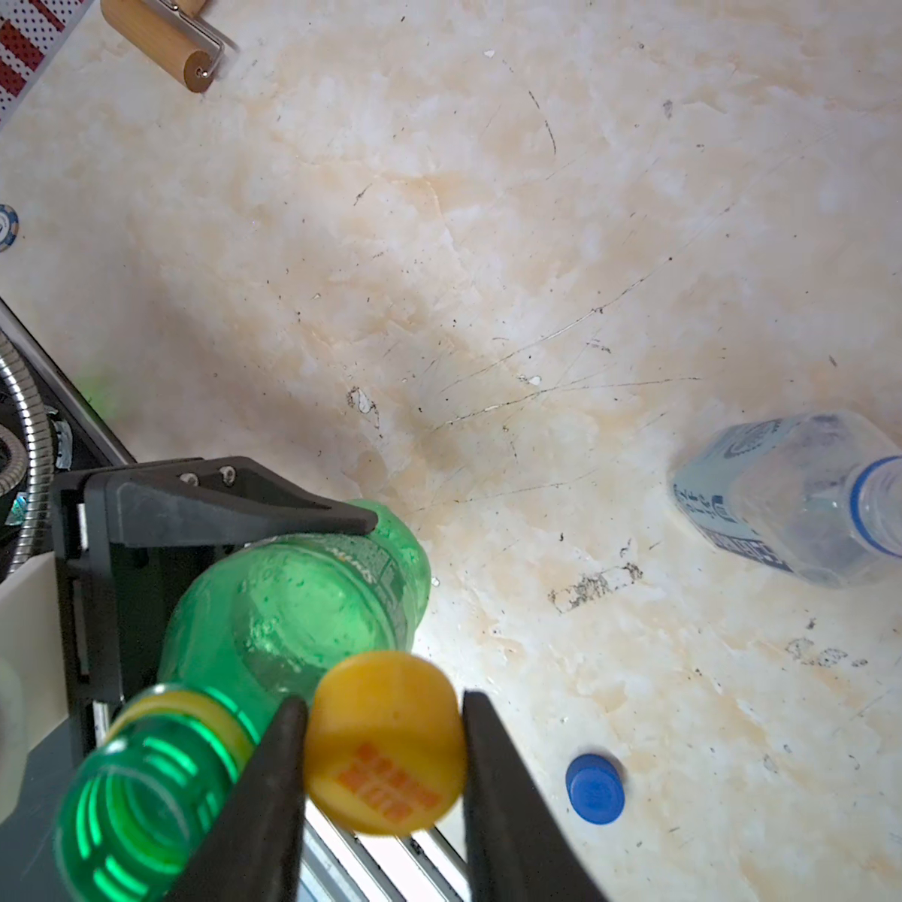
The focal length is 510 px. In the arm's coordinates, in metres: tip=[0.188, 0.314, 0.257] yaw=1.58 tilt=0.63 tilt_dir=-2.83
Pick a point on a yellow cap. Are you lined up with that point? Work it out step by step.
Yellow cap: pixel (385, 754)
Going straight down, the gripper lands at: (389, 732)
Gap right in the image ≈ 0.002 m
Gap up in the image ≈ 0.002 m
Image right, in the arm's axes = (cos(yaw), sin(yaw)) = (cos(1.58), sin(1.58)) = (-0.009, 1.000)
Image up, in the arm's axes = (-sin(yaw), cos(yaw)) = (-1.000, -0.009)
Move = gap right * image right + gap up * image up = 0.002 * (-0.009, 1.000) + 0.002 * (-1.000, -0.009) = (-0.002, 0.002) m
Goal = tip + move = (0.188, 0.314) + (-0.002, 0.002) = (0.186, 0.316) m
Length of the move = sqrt((-0.002)^2 + 0.002^2) = 0.003 m
Lined up (within 0.02 m)? 0.003 < 0.02, so yes
